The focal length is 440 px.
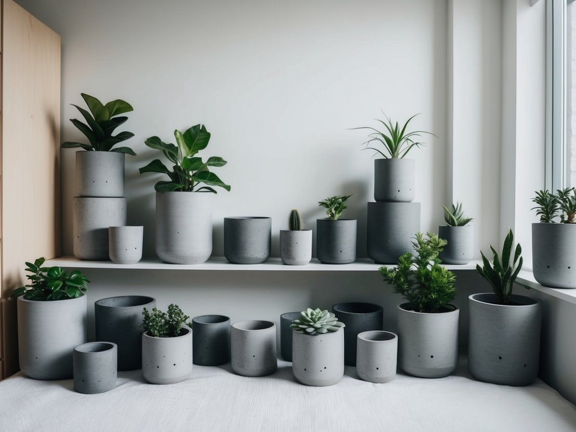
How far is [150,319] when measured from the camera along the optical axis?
4.92ft

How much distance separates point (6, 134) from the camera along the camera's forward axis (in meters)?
1.53

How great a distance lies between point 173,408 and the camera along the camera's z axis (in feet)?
4.27

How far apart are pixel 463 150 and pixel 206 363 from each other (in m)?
1.31

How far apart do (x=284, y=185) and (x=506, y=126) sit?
3.03 feet

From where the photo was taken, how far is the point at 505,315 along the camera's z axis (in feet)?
4.65

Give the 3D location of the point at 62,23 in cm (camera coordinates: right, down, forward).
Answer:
(-96, -82, 186)

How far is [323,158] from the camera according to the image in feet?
5.97

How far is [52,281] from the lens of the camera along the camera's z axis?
1.49m

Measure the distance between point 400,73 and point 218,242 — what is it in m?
1.04

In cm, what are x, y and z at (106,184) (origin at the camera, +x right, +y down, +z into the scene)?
(-70, -12, 169)

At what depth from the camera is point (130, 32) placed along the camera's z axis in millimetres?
1839

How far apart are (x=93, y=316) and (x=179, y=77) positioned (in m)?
1.08

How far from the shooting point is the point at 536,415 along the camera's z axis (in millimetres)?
1237

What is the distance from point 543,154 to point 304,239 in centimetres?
99

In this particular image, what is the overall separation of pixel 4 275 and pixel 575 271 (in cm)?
188

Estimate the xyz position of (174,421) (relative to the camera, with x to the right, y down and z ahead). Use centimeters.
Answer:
(-32, 58, 123)

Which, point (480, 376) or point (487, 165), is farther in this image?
point (487, 165)

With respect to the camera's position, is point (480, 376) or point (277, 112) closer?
point (480, 376)

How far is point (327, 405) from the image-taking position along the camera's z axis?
51.9 inches
